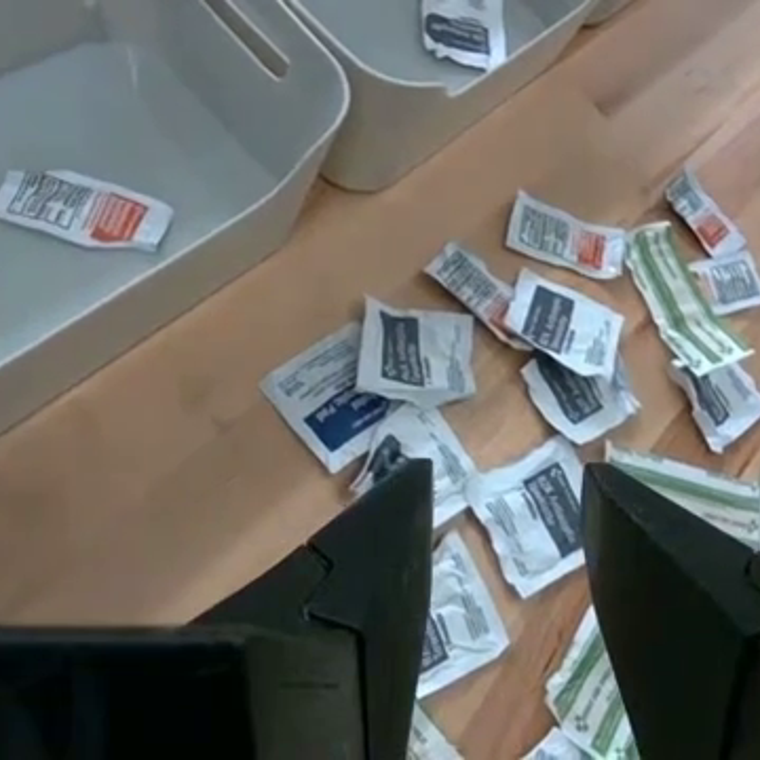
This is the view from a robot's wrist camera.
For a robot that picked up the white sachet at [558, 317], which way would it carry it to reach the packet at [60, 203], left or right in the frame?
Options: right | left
left
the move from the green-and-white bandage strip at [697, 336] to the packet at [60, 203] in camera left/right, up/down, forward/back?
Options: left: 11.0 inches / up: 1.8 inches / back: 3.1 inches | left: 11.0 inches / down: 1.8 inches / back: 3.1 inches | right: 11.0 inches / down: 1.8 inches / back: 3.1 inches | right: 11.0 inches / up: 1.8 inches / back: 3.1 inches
left: 11.0 inches / up: 1.8 inches / back: 3.1 inches
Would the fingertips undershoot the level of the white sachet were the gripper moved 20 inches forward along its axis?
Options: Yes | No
No
